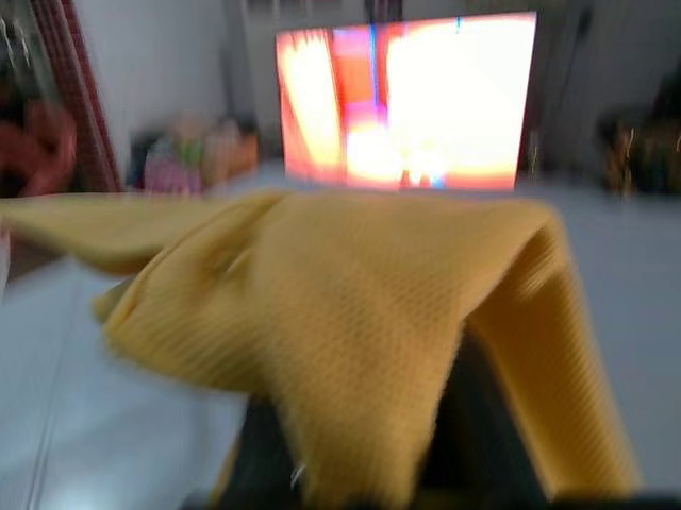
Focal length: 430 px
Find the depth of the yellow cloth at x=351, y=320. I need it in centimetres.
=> 6.2cm
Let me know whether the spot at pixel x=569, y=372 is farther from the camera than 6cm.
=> yep
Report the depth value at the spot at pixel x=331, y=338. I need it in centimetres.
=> 6.1cm
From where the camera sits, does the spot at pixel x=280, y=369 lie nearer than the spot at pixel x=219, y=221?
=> yep
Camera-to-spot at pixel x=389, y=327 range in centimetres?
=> 6.1cm
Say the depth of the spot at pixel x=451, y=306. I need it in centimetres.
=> 6.2cm
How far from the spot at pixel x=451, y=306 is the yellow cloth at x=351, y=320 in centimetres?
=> 1.5cm
